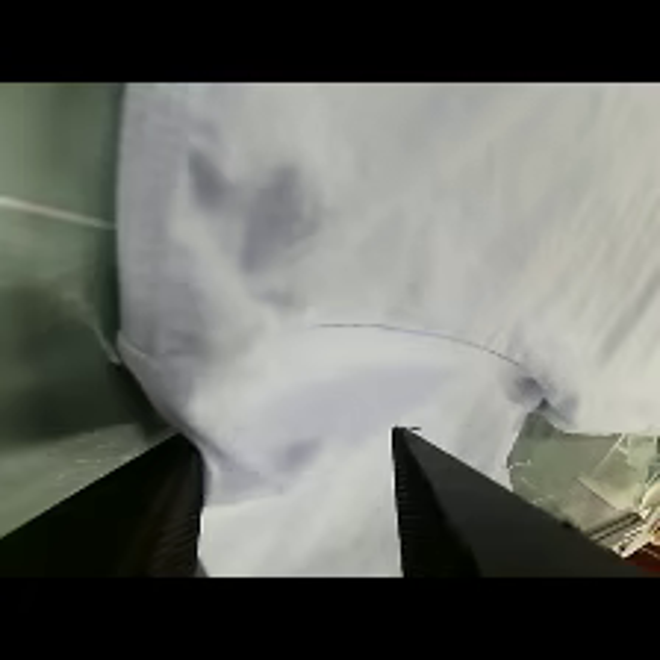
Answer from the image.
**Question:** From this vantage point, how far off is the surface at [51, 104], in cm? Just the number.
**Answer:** 10.8

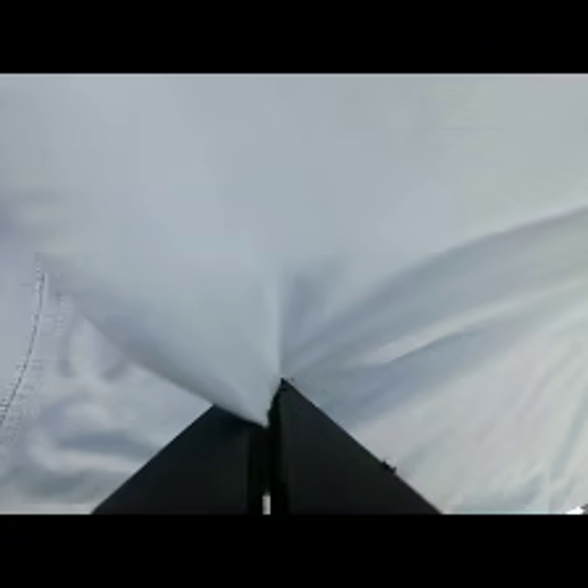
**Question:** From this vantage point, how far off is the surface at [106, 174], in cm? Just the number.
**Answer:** 18.0

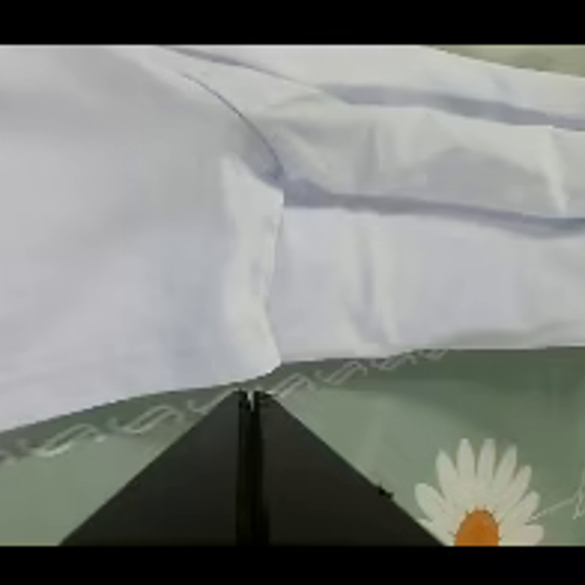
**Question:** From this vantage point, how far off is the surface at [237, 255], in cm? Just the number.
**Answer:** 30.8

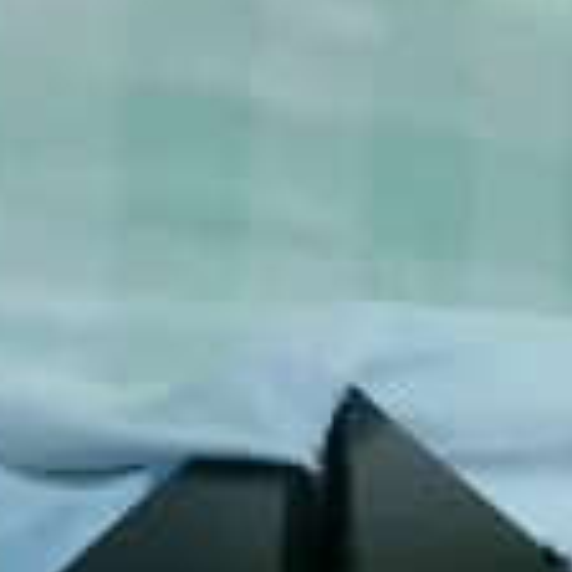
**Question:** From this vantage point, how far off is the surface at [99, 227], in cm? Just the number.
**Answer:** 29.9

